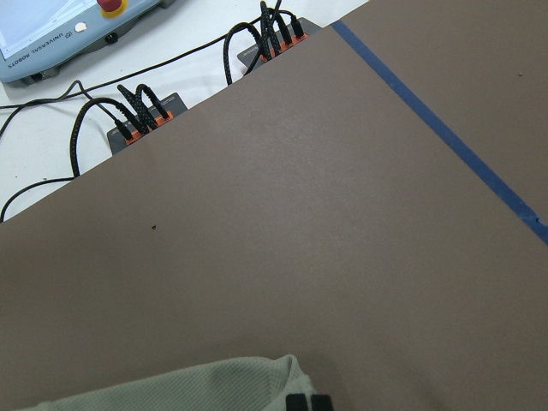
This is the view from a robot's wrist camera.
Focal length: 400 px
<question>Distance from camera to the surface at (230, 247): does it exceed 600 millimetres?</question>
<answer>No</answer>
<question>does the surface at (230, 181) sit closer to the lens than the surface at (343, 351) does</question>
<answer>No</answer>
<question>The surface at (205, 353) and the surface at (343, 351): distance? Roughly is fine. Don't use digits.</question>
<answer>Eighty-seven millimetres</answer>
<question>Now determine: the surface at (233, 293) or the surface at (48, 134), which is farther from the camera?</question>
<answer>The surface at (48, 134)</answer>
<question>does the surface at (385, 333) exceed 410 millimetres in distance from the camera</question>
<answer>No</answer>
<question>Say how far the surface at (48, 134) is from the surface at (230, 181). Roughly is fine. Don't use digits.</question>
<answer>Three hundred nineteen millimetres</answer>
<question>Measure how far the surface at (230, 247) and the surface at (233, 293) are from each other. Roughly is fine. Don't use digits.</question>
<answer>Thirty-three millimetres</answer>
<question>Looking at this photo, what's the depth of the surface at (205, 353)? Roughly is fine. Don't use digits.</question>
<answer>Two hundred fifty-two millimetres</answer>
